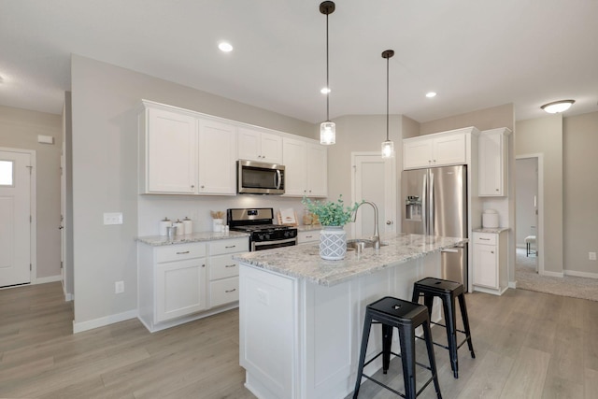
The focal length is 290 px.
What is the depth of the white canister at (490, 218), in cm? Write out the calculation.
Edge pixels: (490, 209), (490, 228)
Real size ≈ 29.6 cm
Size in the image = 228 - 209 = 19 px
Distance = focal length · real size / size in the image = 290 · 29.6 / 19 = 451.8 cm
